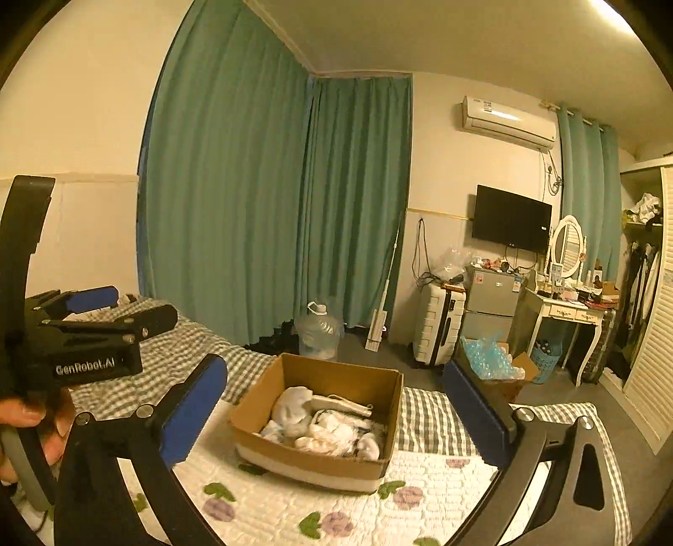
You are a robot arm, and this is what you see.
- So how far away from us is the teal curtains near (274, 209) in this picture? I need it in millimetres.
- ~1829 mm
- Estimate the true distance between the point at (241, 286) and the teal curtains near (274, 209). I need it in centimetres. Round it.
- ~63 cm
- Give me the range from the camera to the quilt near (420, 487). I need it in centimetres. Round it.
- ~29 cm
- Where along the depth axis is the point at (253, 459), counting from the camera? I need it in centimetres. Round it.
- ~30 cm
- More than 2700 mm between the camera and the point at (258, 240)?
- nope
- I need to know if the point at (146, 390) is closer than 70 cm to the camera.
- yep
